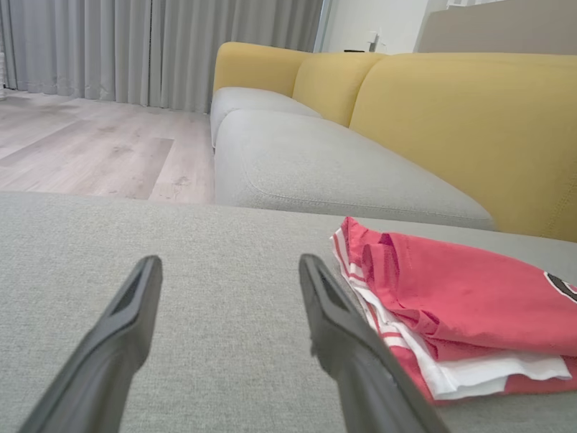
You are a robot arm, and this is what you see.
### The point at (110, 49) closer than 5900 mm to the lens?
yes

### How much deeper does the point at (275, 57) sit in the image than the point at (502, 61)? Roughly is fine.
roughly 1684 mm

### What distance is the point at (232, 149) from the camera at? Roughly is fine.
roughly 1017 mm

